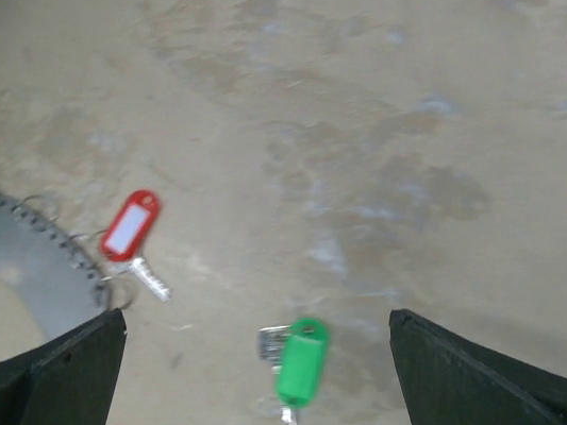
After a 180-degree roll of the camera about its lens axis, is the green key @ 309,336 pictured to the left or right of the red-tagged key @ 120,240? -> left
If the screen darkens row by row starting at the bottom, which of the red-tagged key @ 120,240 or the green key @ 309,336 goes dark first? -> the green key
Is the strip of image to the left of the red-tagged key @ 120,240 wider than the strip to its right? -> no
